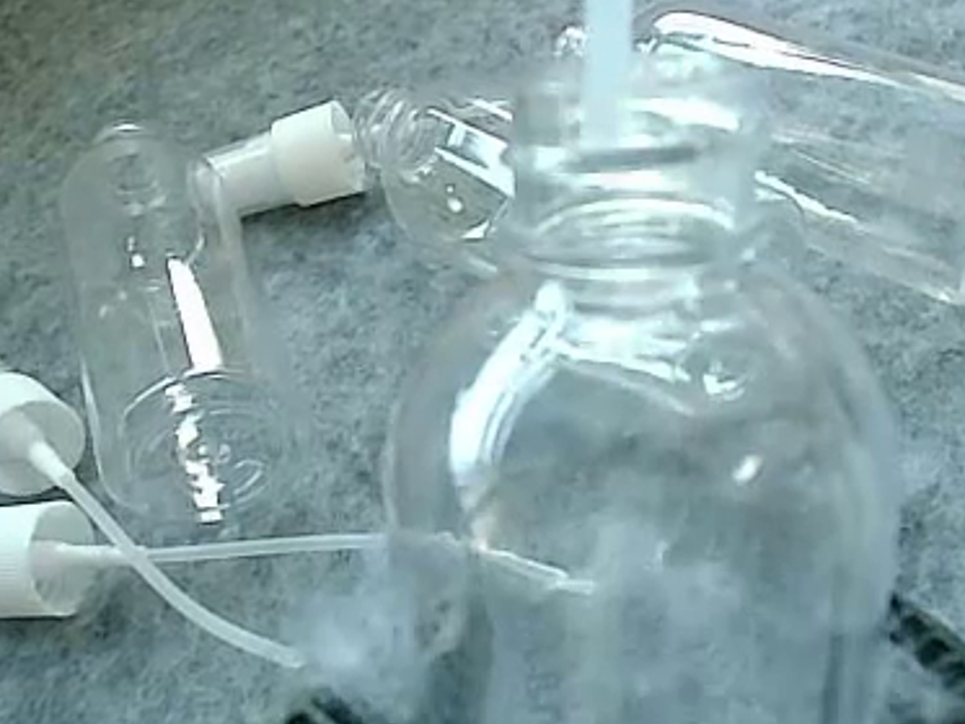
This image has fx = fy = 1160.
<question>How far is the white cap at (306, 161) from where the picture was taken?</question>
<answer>About 28.9 centimetres</answer>
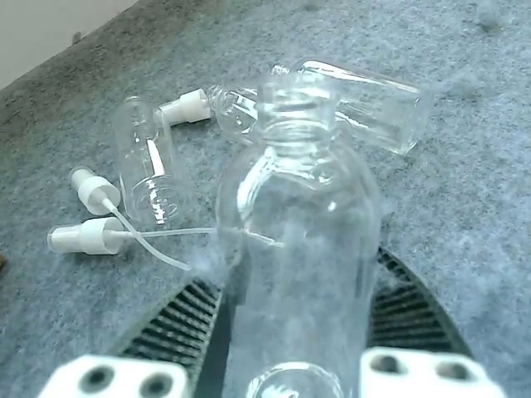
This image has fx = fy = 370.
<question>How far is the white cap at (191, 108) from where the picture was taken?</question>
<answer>About 28.9 centimetres</answer>
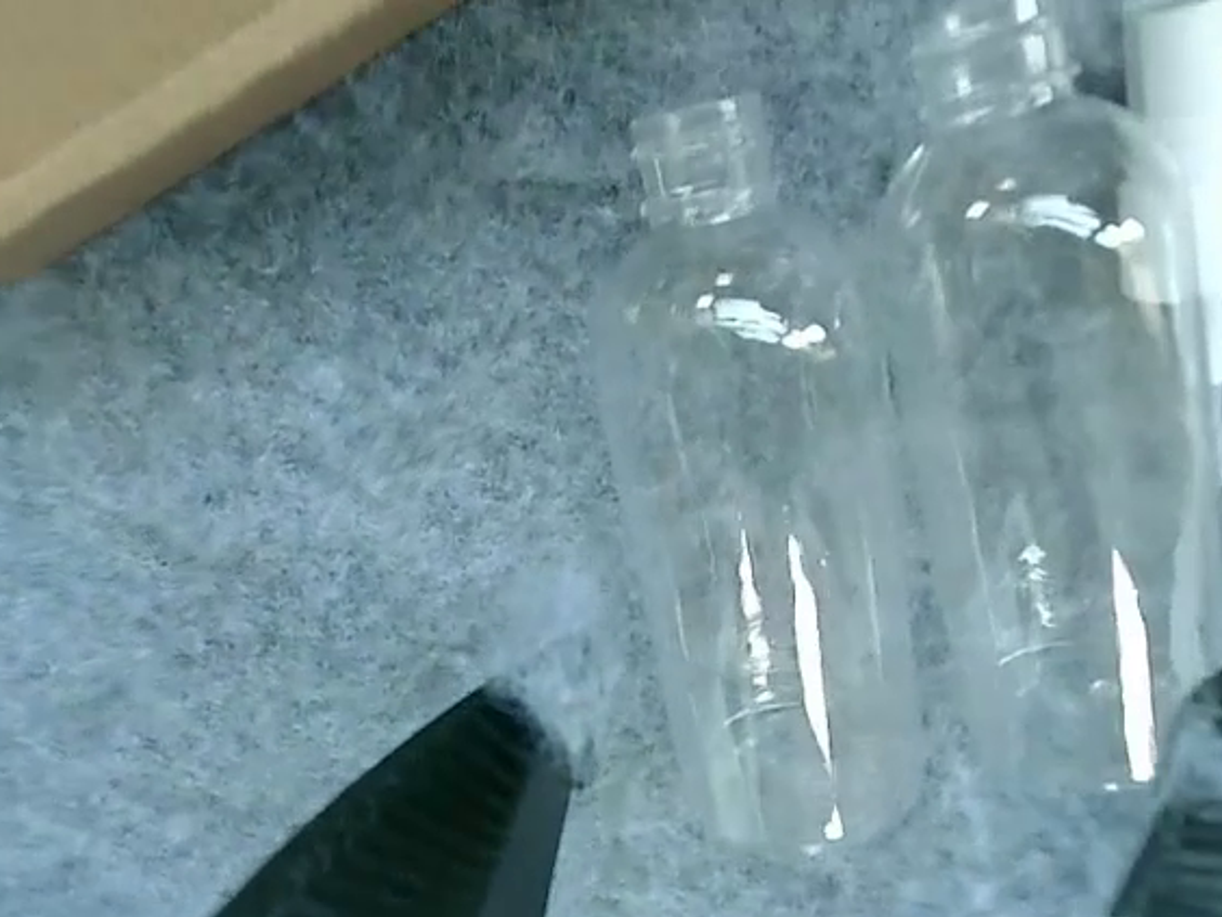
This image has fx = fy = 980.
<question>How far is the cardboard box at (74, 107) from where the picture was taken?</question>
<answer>About 15.7 centimetres</answer>
